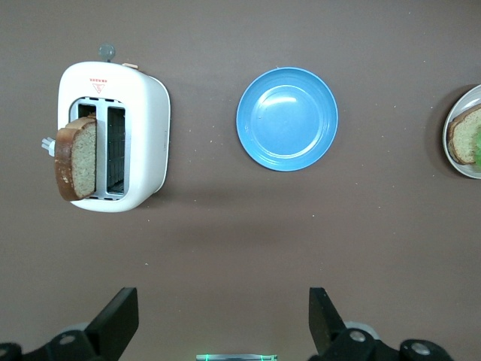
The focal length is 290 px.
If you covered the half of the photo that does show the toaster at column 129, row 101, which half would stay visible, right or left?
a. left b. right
b. right
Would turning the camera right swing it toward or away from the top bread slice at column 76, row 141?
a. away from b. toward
a. away from
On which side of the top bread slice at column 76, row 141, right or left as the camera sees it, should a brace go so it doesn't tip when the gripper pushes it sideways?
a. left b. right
a. left
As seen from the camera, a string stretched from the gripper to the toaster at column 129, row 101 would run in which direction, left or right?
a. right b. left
b. left
